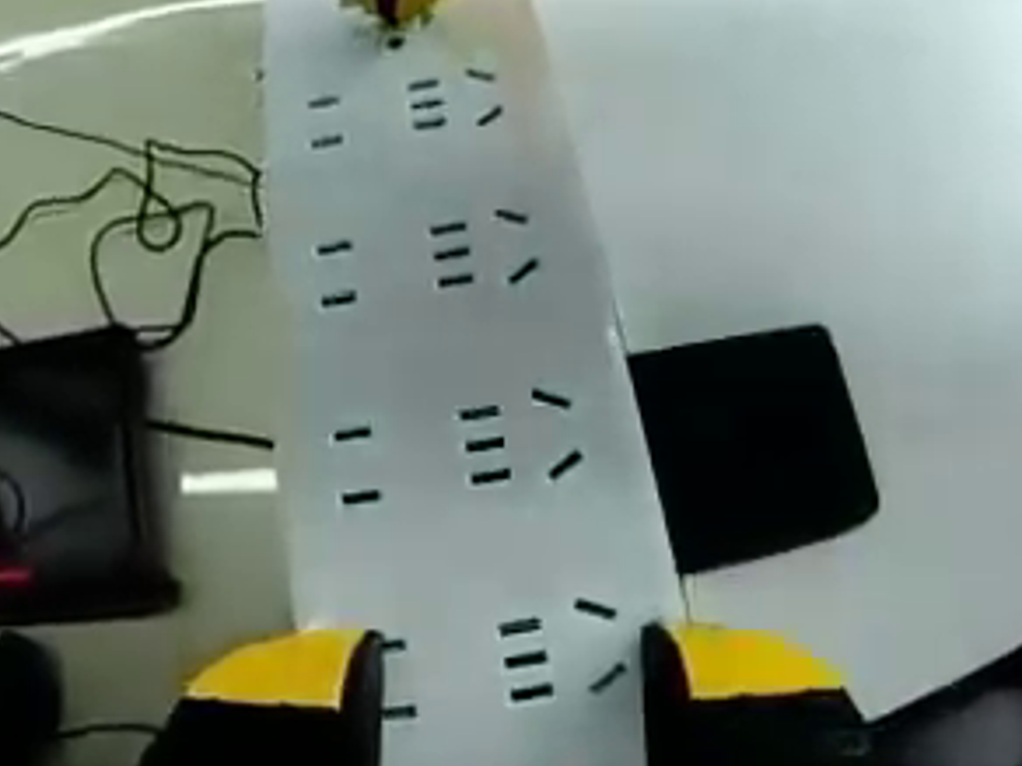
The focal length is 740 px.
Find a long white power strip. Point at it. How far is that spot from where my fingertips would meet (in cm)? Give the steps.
Where the fingertips would meet: pixel (486, 575), depth ≈ 12.4 cm
Long white power strip: pixel (467, 494), depth ≈ 13.5 cm
Forward = object depth - fingertip depth = 13.5 - 12.4 = 1.1 cm
Right of the fingertips ≈ -0.4 cm
Down from the fingertips ≈ -1.2 cm
Straight-line distance = sqrt(forward^2 + right^2 + down^2) = sqrt(1.1^2 + (-0.4)^2 + (-1.2)^2) = 1.7 cm
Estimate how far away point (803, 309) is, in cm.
17.3
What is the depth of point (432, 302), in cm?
15.2
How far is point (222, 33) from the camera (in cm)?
116.2
